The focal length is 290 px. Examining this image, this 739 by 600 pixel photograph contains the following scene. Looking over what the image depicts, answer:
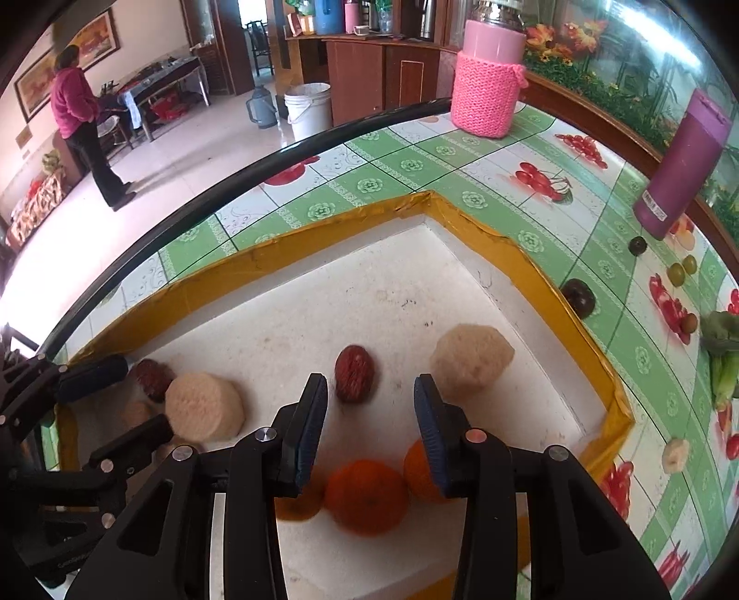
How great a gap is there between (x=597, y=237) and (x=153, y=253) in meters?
0.407

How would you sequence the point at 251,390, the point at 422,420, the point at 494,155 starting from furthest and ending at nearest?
the point at 494,155 → the point at 251,390 → the point at 422,420

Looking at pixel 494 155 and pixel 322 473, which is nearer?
pixel 322 473

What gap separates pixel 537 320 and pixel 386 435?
100 millimetres

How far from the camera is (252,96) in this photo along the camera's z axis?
1.584 m

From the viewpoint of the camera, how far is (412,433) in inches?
5.09

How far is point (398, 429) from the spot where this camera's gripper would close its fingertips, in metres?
0.028

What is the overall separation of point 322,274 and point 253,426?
0.099m

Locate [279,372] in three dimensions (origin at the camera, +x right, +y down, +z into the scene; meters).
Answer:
(-0.047, 0.035, 0.146)

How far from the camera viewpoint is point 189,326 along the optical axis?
15.2 cm

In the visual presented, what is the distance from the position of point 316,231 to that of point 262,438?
0.373 ft

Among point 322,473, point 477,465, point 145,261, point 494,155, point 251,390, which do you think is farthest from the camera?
point 494,155

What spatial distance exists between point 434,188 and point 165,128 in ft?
12.560

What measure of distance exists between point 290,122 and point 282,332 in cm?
186.0

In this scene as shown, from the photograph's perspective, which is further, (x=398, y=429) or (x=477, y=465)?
(x=398, y=429)

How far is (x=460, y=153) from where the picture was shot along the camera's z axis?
0.827ft

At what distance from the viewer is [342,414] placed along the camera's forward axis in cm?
13.5

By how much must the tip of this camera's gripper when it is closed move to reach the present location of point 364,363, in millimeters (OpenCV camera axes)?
(-3, -10, 4)

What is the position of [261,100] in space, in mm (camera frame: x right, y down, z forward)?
(-796, -1563, 1603)

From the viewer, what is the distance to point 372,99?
1.118 m

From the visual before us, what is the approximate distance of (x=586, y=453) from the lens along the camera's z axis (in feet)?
0.310

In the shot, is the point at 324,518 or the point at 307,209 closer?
the point at 324,518

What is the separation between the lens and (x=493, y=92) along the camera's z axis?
216 mm

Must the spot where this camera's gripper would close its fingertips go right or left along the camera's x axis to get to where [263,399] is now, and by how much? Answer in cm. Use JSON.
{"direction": "left", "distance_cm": 5.6}

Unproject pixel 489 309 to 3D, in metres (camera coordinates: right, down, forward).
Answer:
(0.074, 0.000, 0.161)

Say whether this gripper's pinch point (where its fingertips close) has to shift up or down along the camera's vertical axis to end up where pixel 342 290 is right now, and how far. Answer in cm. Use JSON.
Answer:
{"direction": "up", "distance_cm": 4.7}

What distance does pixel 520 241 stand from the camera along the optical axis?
0.190m
